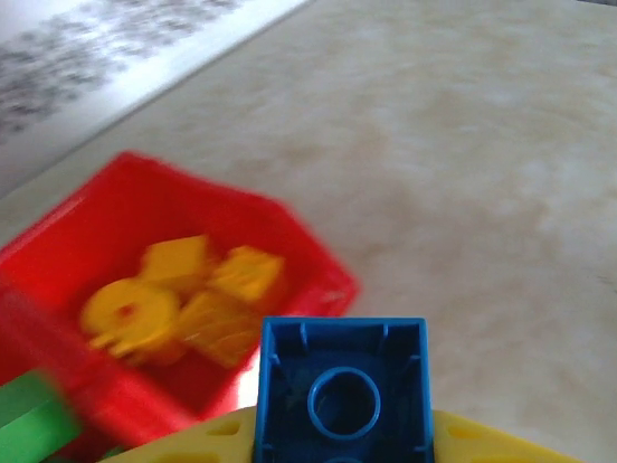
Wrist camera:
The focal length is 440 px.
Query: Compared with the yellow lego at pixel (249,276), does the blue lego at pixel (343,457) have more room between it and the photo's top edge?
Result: yes
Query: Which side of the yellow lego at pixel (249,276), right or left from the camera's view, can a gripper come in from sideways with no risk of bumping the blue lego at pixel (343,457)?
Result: left
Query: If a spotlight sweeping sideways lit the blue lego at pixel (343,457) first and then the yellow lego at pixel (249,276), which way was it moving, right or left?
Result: left
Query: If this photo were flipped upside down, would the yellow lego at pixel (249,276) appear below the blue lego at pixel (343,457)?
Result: yes
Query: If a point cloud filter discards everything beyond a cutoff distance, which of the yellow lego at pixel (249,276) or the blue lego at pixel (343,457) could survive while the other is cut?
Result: the blue lego
